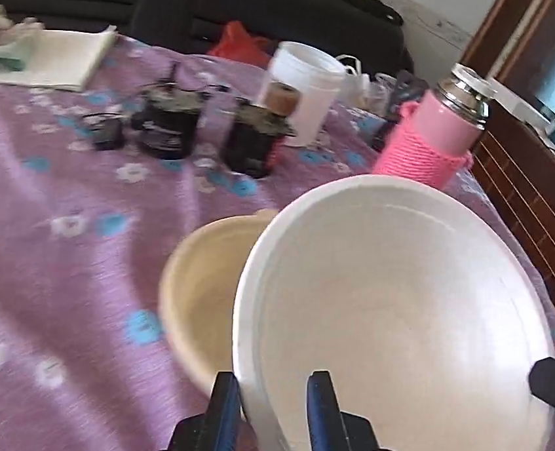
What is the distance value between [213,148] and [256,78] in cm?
21.8

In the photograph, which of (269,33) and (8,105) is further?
(269,33)

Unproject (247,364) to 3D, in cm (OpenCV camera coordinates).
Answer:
(-0.9, 4.2, 11.7)

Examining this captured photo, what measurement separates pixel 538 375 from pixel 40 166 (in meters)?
0.379

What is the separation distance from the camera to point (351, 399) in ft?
0.494

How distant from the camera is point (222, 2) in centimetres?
123.6

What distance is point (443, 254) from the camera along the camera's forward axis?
18.4 centimetres

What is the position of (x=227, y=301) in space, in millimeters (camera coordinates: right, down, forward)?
(-34, 51, 269)

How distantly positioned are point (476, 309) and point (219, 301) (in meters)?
0.162

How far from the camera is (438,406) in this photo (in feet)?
0.519

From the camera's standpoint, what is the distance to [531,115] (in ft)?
3.626

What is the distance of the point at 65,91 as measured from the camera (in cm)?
41.0

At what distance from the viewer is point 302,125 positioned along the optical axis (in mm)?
463

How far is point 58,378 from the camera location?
7.30 inches

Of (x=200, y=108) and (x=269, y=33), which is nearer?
(x=200, y=108)

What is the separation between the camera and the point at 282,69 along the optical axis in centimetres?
42.8

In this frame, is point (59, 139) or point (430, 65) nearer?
point (59, 139)

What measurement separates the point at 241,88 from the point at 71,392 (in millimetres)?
453

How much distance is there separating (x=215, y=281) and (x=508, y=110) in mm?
1272

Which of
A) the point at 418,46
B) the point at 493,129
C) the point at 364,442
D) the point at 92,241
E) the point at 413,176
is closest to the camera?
the point at 364,442

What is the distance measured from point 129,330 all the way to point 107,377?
32 mm

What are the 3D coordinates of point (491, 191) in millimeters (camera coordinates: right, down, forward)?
(708, -133, 1209)

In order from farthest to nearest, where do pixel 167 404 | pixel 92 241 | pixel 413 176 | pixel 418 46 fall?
pixel 418 46, pixel 413 176, pixel 92 241, pixel 167 404
